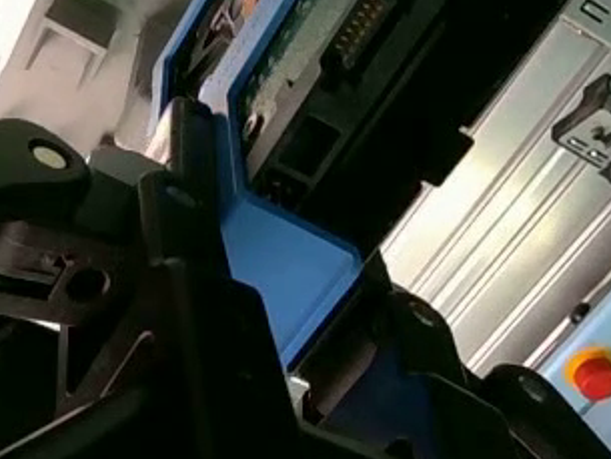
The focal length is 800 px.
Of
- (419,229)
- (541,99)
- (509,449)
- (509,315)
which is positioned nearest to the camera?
(509,449)

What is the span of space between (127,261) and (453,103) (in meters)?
0.057

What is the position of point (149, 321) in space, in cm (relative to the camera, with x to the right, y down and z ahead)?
(-1.9, 1.1, 9.4)

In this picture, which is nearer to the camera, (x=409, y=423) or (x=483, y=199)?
(x=409, y=423)

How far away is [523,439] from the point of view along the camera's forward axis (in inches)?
4.68

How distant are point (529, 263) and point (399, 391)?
49.0 centimetres

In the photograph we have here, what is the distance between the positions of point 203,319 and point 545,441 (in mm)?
57

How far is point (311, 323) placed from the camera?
137 millimetres

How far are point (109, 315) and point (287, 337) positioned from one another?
3.8 cm

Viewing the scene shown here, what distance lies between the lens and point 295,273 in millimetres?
134

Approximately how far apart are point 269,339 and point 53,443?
0.029 m

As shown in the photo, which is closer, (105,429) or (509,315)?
(105,429)

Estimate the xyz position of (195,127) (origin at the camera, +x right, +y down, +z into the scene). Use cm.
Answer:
(-2.1, -1.9, 14.8)

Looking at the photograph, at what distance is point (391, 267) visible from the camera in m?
0.569

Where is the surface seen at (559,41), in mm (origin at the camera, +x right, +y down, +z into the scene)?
(151, -113, 499)

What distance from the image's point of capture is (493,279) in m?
0.586

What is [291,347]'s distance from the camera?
0.456 ft

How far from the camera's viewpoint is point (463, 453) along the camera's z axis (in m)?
0.095

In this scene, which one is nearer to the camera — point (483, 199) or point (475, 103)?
point (475, 103)

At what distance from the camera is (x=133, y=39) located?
45.3 centimetres

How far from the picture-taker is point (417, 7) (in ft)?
0.404

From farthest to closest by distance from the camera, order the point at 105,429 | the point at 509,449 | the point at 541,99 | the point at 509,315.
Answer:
1. the point at 509,315
2. the point at 541,99
3. the point at 509,449
4. the point at 105,429

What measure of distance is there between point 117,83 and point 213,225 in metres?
0.373
